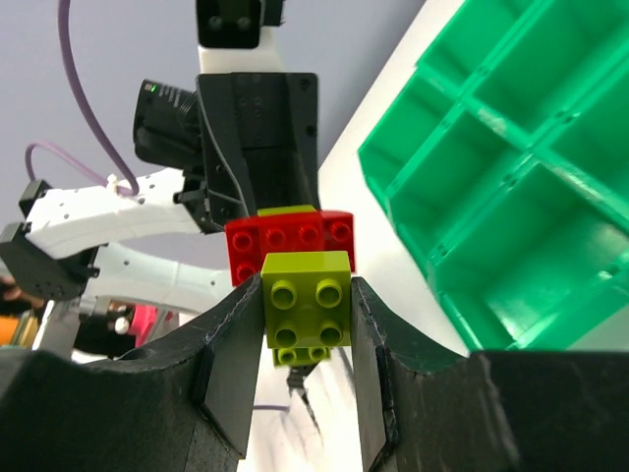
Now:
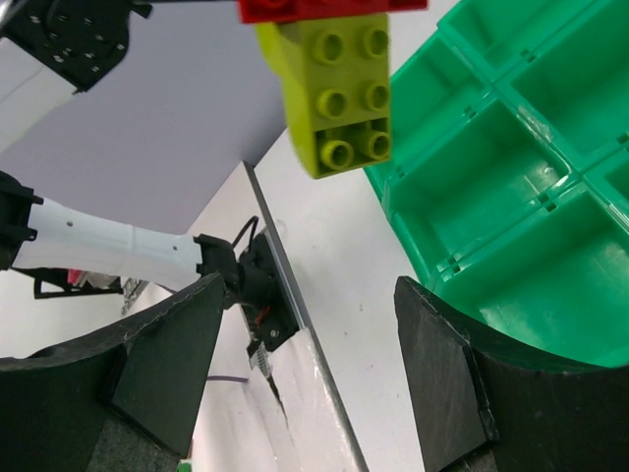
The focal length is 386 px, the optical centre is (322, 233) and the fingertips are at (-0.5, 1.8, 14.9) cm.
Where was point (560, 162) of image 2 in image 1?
[516, 145]
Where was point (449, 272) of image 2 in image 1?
[439, 258]
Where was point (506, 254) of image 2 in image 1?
[486, 233]
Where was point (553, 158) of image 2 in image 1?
[512, 144]
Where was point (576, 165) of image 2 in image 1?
[527, 143]
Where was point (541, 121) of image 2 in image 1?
[496, 116]
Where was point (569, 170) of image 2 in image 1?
[523, 148]
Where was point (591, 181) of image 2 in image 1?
[539, 152]
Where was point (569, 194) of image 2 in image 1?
[525, 168]
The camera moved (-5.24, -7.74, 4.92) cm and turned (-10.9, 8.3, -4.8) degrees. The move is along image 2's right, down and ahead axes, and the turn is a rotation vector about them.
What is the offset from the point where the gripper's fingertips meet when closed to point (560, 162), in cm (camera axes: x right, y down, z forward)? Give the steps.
Same point in image 1: (516, 145)
Lens distortion: small
Corrected for the turn = (516, 145) rotated by (10.9, -8.3, 4.8) degrees = (469, 86)
Disparity in x = 469 − 560 = -91 px
Pixels from centre = 469 − 322 = 147 px
Depth = (focal length × move right − pixels from centre × move ahead) ÷ disparity = (386 × (-5.24) − 147 × 4.92) ÷ (-91) = (-2022.64 − 723.24) ÷ (-91) = -2745.88 ÷ (-91) = 30.2 cm
Right of the camera ≈ 18.9 cm
Down from the camera ≈ -5.6 cm
Offset = (right, down, depth) − fingertips = (18.9, -5.6, 30.2) − (-0.5, 1.8, 14.9) = (19.4, -7.4, 15.3) cm
If I closed now, would that point be between the fingertips? no
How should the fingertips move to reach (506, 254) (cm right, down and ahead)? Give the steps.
Same point in image 1: (486, 233)
Lens distortion: small
Corrected for the turn = (486, 233) rotated by (10.9, -8.3, 4.8) degrees = (428, 172)
Disparity in y = 172 − 254 = -82 px
Pixels from centre = 172 − 233 = -61 px
Depth = (focal length × move down − pixels from centre × move ahead) ÷ disparity = (386 × (-7.74) − (-61) × 4.92) ÷ (-82) = (-2987.64 − (-300.12)) ÷ (-82) = -2687.52 ÷ (-82) = 32.8 cm
Right of the camera ≈ 15.8 cm
Down from the camera ≈ 1.7 cm
Offset = (right, down, depth) − fingertips = (15.8, 1.7, 32.8) − (-0.5, 1.8, 14.9) = (16.3, -0.1, 17.9) cm
If I closed now, would that point be between the fingertips? no
